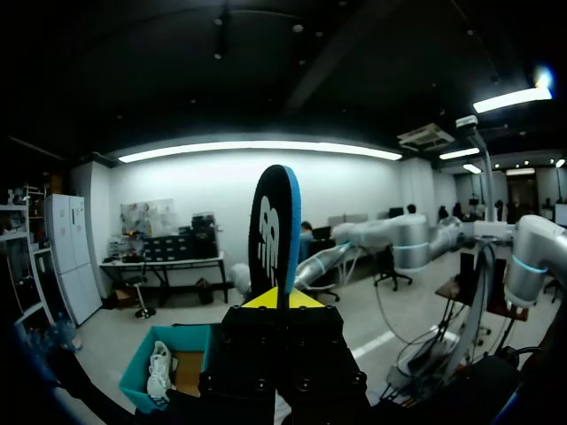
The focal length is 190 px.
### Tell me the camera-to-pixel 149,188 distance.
~2.72 m.

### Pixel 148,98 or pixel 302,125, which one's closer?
Pixel 148,98.

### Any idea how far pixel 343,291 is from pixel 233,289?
~1.88 m.

